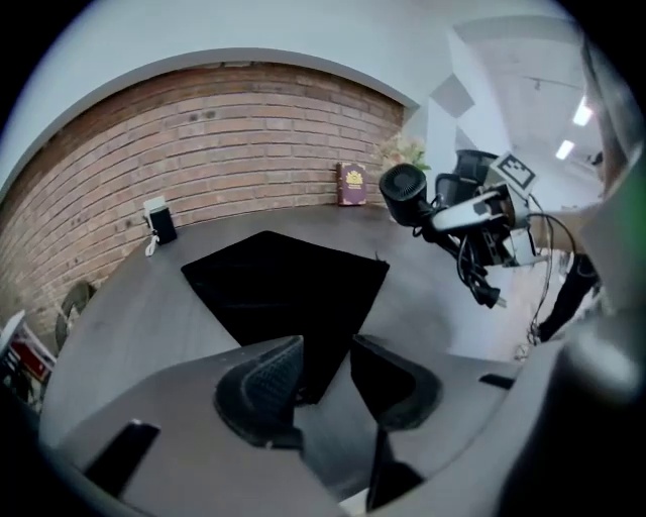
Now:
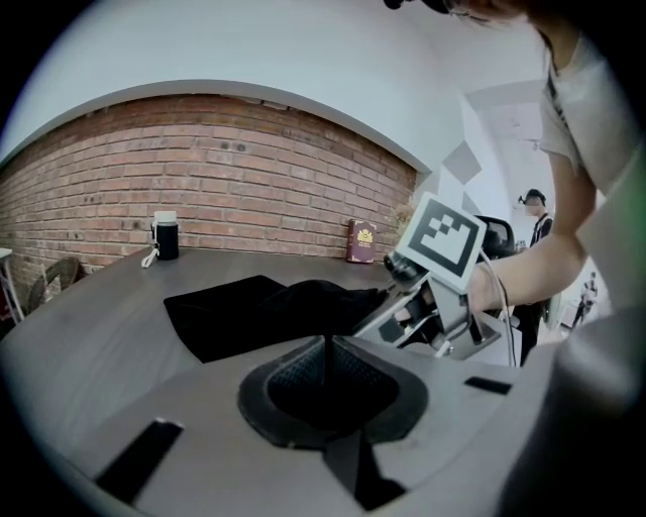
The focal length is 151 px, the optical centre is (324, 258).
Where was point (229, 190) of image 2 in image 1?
[208, 159]
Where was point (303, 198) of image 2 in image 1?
[284, 149]
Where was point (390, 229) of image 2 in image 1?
[377, 168]
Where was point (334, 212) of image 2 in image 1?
[319, 158]
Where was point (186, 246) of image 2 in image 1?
[181, 226]
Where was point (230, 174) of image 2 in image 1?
[206, 143]
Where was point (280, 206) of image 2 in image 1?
[262, 162]
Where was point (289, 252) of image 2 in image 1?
[281, 207]
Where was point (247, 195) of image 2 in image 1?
[228, 159]
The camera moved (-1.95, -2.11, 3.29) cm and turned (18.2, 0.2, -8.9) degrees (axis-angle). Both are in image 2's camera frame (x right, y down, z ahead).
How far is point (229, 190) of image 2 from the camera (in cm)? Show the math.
Same point in image 1: (208, 159)
Lens distortion: too large to triangulate
Estimated depth ≈ 54.6 cm
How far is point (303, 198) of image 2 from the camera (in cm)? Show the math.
Same point in image 1: (284, 149)
Lens distortion: too large to triangulate
Estimated depth ≈ 68.1 cm
